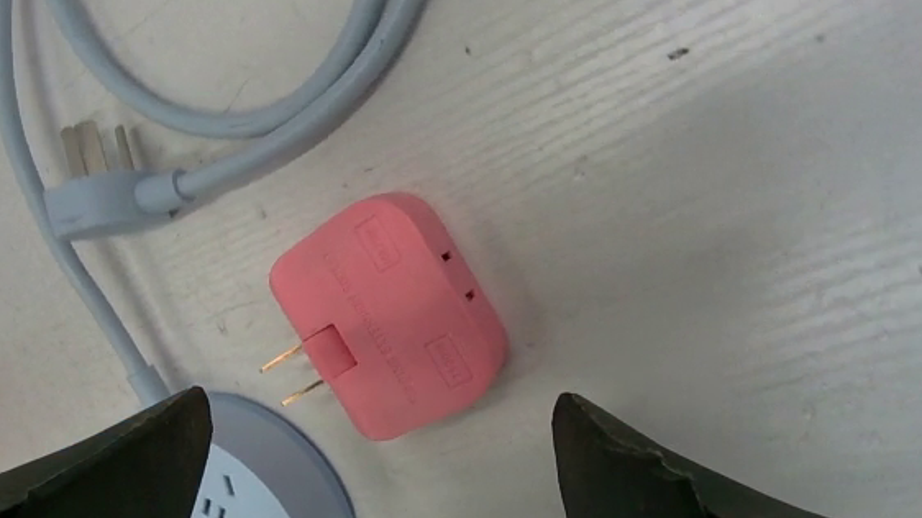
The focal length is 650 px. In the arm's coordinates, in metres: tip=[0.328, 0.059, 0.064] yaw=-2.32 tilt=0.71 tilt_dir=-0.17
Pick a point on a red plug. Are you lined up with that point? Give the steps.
Red plug: pixel (397, 327)
Where the gripper would land if it went straight down: (438, 362)
Gap right in the image ≈ -0.012 m
Gap up in the image ≈ 0.009 m
Image right, in the arm's axes = (cos(yaw), sin(yaw)) = (cos(-2.32), sin(-2.32)) = (-0.681, -0.732)
Image up, in the arm's axes = (-sin(yaw), cos(yaw)) = (0.732, -0.681)
Move = gap right · image right + gap up · image up = -0.012 · (-0.681, -0.732) + 0.009 · (0.732, -0.681) = (0.015, 0.003) m
New position = tip + move = (0.328, 0.059) + (0.015, 0.003) = (0.343, 0.062) m
Distance to move = √(0.015² + 0.003²) = 0.015 m
Lined up (within 0.02 m)? 0.015 < 0.02, so yes
